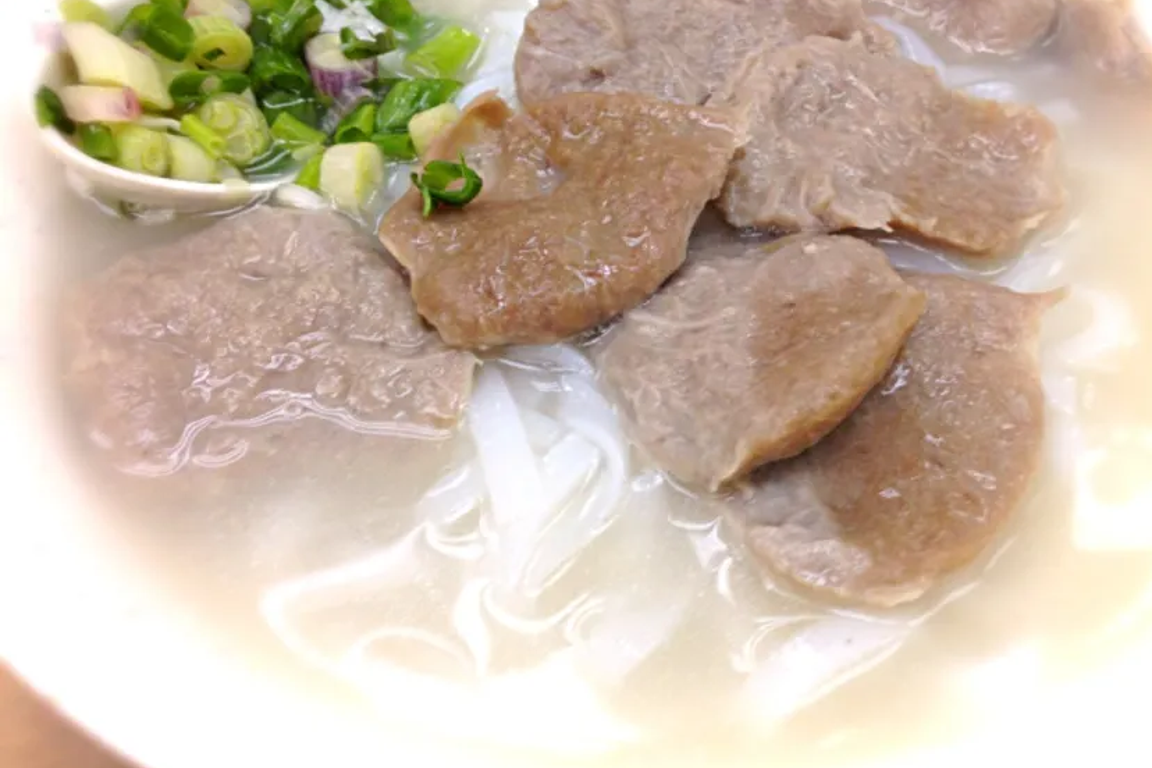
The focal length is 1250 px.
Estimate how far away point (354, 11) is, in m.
0.22
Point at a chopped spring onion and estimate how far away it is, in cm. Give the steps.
Position in the image: (114, 63)
Edges: (61, 28), (170, 100)
Size in the image = √((170 − 61)² + (100 − 28)²) = 131 px
Physical size ≈ 2.0 cm
Distance = focal length × physical size / size in the image = 1250 × 2.0 / 131 = 19.1 cm
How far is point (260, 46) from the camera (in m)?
0.21
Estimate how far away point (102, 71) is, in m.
0.19
